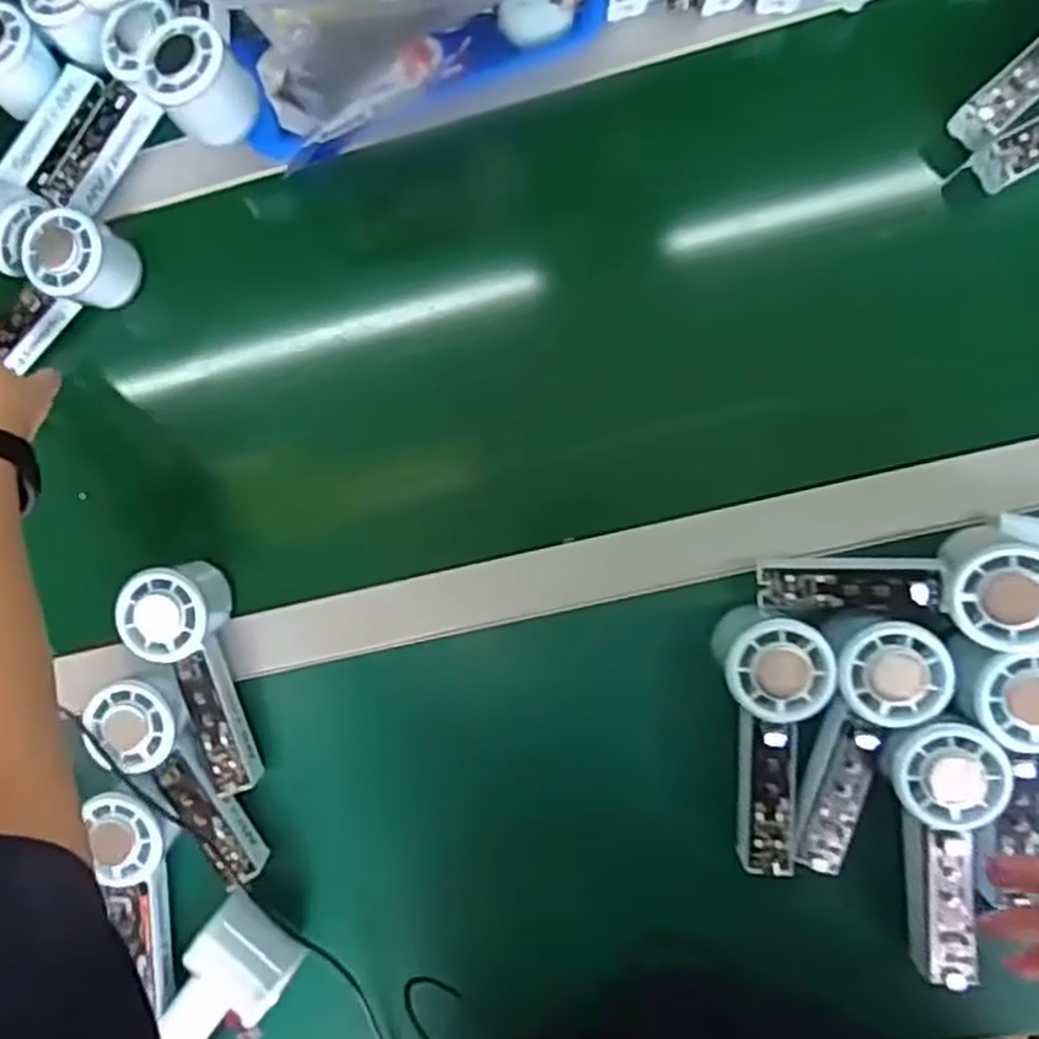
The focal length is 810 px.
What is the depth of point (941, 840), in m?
0.439
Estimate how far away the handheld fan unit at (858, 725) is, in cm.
45.6
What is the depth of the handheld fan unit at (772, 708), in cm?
47.2
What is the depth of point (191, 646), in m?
0.495
